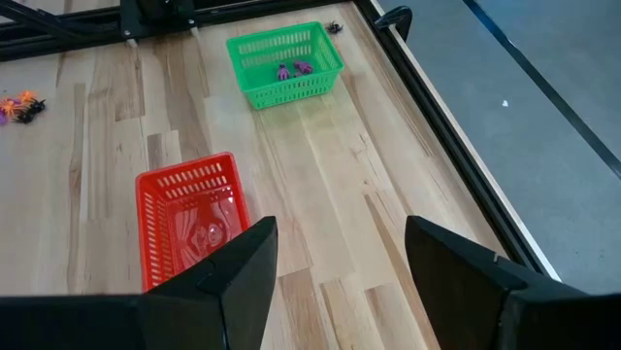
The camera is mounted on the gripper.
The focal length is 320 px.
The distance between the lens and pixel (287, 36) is 506 millimeters.
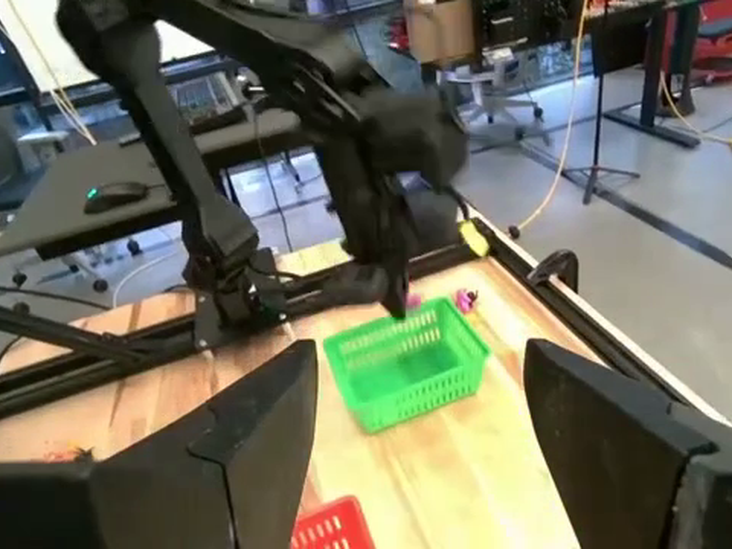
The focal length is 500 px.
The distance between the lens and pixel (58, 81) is 2647 millimeters.
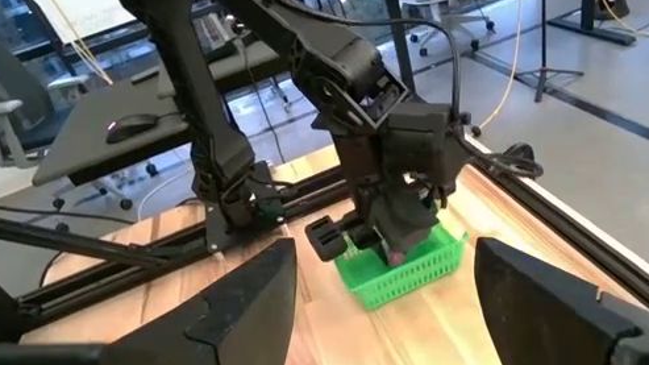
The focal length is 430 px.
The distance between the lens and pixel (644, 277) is 407 millimeters.
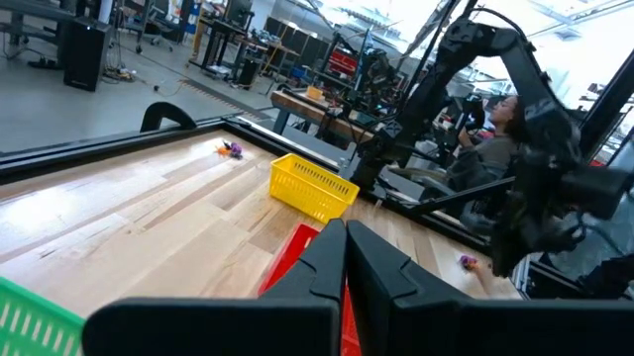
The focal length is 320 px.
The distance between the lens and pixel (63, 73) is 3113 millimeters.
